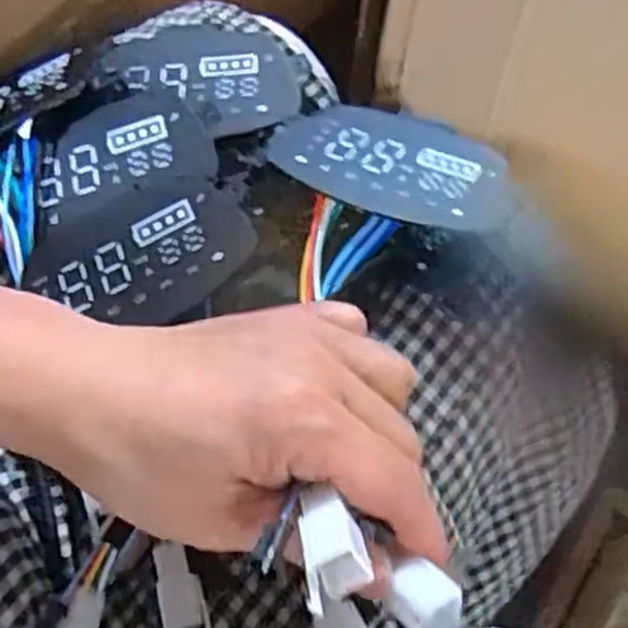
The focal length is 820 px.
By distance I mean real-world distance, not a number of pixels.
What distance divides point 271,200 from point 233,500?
151 millimetres

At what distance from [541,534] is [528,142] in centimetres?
20.6

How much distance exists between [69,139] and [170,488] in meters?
0.190

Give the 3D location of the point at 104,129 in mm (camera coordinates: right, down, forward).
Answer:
(-92, -81, 364)

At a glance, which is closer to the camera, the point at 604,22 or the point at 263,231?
the point at 263,231

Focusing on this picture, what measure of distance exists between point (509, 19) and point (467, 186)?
113 millimetres

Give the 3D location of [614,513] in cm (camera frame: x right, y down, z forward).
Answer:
(23.3, 15.4, 62.7)

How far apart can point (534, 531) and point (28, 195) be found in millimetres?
288

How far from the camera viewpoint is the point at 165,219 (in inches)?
13.43

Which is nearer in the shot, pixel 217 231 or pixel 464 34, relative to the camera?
pixel 217 231

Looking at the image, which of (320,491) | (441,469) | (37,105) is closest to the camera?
(320,491)

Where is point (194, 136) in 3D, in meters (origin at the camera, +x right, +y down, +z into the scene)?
(-0.052, -0.078, 0.361)

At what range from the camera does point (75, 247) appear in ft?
1.136

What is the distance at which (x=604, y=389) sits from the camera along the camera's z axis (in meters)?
0.381

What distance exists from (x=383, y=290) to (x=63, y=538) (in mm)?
166

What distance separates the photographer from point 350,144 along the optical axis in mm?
350

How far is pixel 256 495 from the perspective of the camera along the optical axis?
0.245 metres

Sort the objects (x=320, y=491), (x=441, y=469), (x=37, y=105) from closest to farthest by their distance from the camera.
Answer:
(x=320, y=491), (x=441, y=469), (x=37, y=105)

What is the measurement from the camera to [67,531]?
1.107ft

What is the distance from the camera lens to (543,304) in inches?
13.73

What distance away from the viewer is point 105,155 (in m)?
0.364

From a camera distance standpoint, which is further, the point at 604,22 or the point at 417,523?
the point at 604,22

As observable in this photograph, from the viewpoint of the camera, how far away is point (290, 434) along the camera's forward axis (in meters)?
0.232
